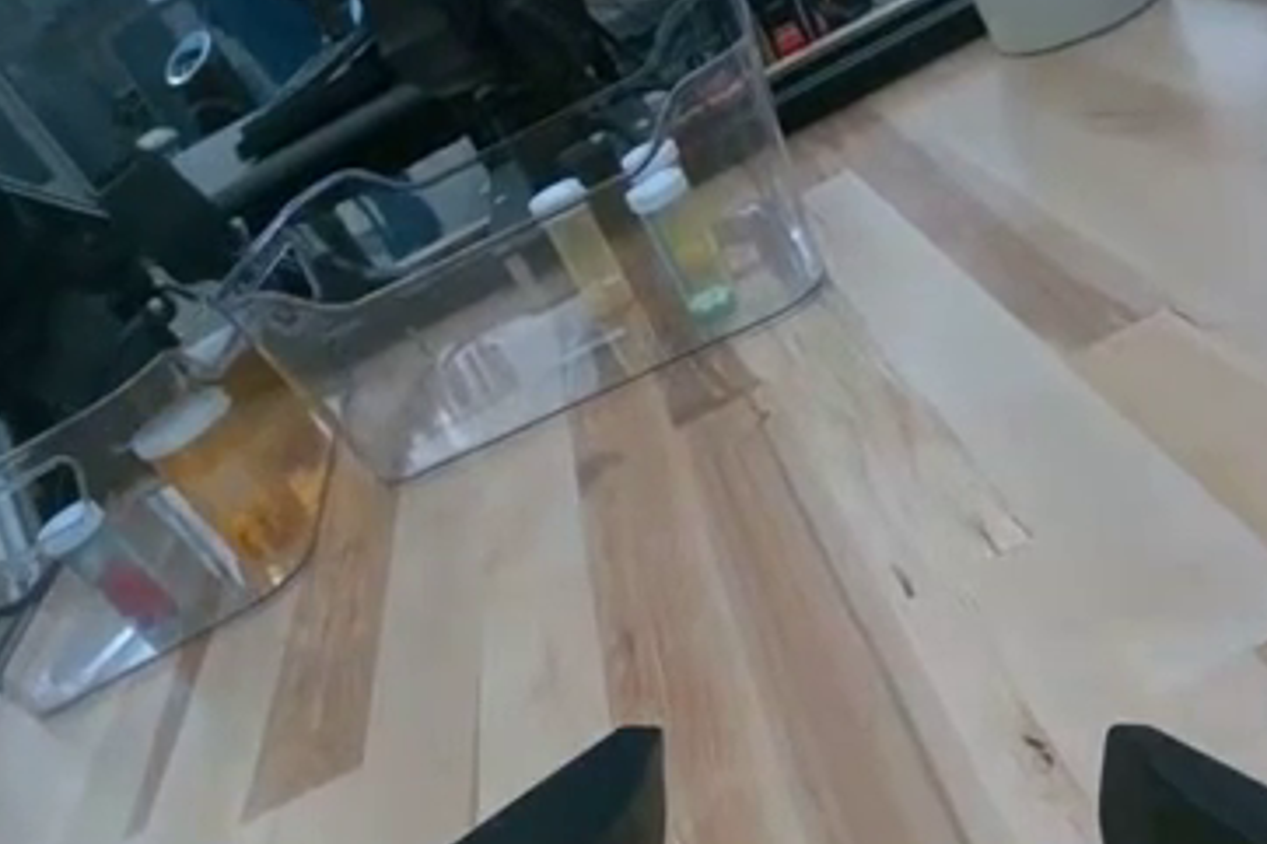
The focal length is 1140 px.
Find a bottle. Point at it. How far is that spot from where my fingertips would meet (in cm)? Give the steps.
Where the fingertips would meet: pixel (876, 770), depth ~ 10.9 cm
Bottle: pixel (659, 201), depth ~ 47.7 cm
Ahead = object depth - fingertip depth = 47.7 - 10.9 = 36.8 cm
Right of the fingertips ~ -5.5 cm
Down from the fingertips ~ -17.6 cm
Total distance = sqrt(ahead**2 + right**2 + down**2) = sqrt(36.8**2 + (-5.5)**2 + (-17.6)**2) = 41.2 cm
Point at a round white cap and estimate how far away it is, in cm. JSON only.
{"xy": [75, 523], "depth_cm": 48.3}
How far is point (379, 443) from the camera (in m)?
0.529
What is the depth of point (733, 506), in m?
0.410
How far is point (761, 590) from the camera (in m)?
0.365
